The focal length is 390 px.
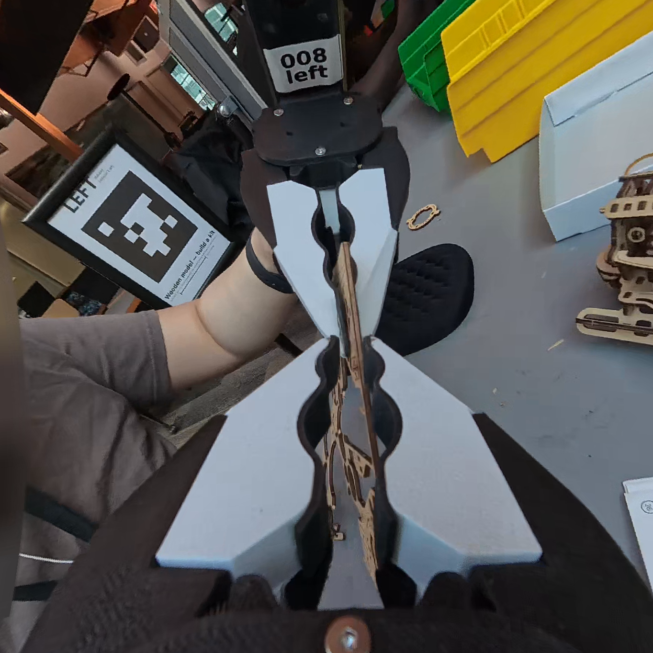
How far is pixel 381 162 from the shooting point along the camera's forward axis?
0.711 feet

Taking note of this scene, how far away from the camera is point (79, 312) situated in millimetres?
3738

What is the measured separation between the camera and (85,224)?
0.754 metres

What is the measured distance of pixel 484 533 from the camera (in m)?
0.062

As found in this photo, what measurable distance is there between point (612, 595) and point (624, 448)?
0.595 feet

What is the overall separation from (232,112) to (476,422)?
0.785 meters

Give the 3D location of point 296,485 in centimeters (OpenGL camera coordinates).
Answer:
(-0.6, -3.2, -7.4)

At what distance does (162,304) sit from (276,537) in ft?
2.727

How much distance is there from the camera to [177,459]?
82 millimetres

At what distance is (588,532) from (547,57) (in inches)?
18.02

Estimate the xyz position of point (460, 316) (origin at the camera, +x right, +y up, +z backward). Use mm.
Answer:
(118, 7, -333)

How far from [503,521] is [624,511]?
0.167 metres

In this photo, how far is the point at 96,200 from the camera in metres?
0.767

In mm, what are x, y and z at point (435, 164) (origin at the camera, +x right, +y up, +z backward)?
(158, 226, -573)

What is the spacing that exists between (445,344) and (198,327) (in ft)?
1.026

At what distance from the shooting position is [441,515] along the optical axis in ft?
0.214

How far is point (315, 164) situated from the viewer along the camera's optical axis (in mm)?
222

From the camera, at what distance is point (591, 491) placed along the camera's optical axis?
185mm
